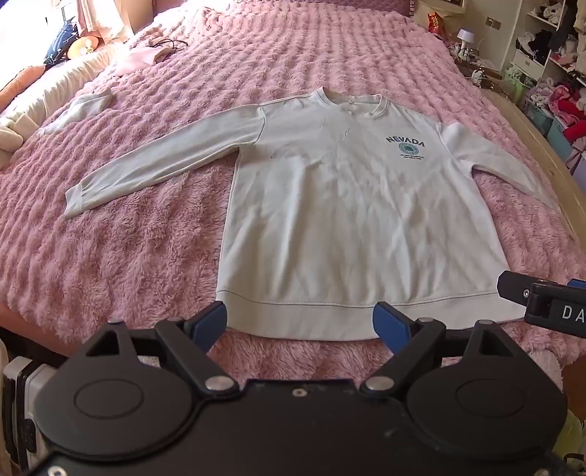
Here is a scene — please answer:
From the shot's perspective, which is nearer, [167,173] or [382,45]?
[167,173]

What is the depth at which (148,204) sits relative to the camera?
0.44 m

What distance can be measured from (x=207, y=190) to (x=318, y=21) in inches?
58.51

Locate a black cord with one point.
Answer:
(175, 43)

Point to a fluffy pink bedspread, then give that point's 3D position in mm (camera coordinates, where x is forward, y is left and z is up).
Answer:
[128, 238], at (393, 287, 1)

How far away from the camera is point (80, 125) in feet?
1.97

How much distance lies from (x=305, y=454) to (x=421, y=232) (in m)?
0.41

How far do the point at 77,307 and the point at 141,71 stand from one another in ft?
3.50

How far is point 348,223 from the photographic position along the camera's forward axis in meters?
0.42

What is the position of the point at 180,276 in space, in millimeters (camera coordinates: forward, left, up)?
(363, 171, -54)

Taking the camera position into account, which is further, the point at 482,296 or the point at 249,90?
the point at 249,90

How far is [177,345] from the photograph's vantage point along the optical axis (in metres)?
0.07

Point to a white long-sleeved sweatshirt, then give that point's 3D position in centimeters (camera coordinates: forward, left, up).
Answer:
[340, 204], at (43.4, -6.5, 5.5)

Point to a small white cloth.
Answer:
(80,109)

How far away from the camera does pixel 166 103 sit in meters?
0.65

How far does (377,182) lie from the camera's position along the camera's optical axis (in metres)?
0.47

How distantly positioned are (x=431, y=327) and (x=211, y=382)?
0.07m

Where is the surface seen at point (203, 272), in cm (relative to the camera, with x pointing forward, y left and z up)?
(37.1, 13.8, -4.8)

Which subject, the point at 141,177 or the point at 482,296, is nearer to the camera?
the point at 482,296

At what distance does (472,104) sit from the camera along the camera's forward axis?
2.412 ft

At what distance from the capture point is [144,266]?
364 millimetres
